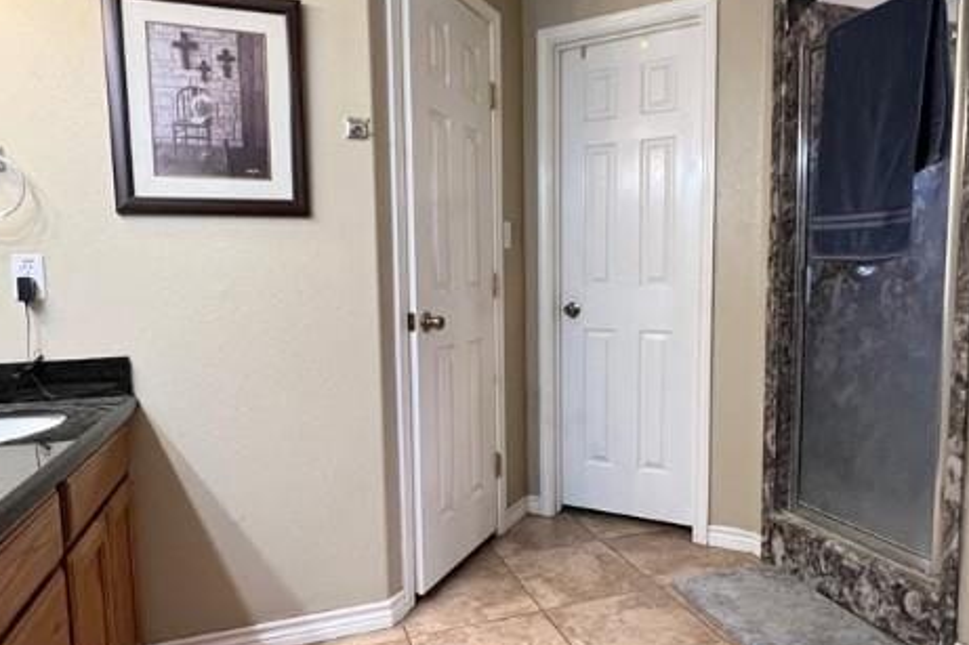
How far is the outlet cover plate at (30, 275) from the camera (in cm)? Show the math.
Opposite edges: (27, 253), (27, 302)
Actual size ≈ 12.5 cm
Apparent size = 302 − 253 = 49 px
Focal length ≈ 670 px
Distance from the camera = focal length × actual size ÷ apparent size = 670 × 12.5 ÷ 49 = 170.9 cm
